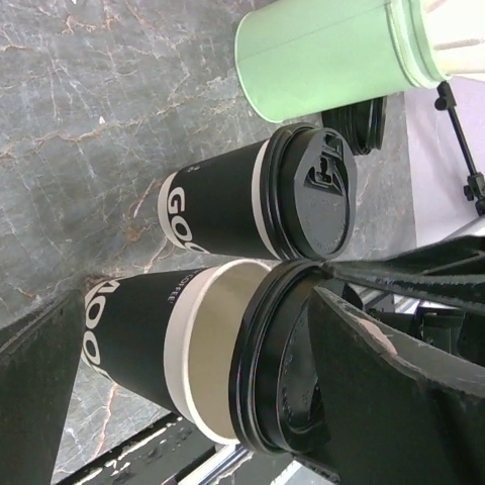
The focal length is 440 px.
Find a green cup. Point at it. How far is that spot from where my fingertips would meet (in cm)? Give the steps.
Where the fingertips would meet: at (194, 298), depth ≈ 14.9 cm
Green cup: at (327, 53), depth ≈ 33.8 cm
Forward = object depth - fingertip depth = 33.8 - 14.9 = 18.9 cm
Right of the fingertips ≈ 10.2 cm
Down from the fingertips ≈ -16.7 cm
Straight-line distance = sqrt(forward^2 + right^2 + down^2) = sqrt(18.9^2 + 10.2^2 + (-16.7)^2) = 27.2 cm
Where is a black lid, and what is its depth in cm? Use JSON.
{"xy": [316, 179], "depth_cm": 25.7}
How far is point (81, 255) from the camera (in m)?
0.272
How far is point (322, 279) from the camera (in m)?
0.186
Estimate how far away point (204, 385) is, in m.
0.182
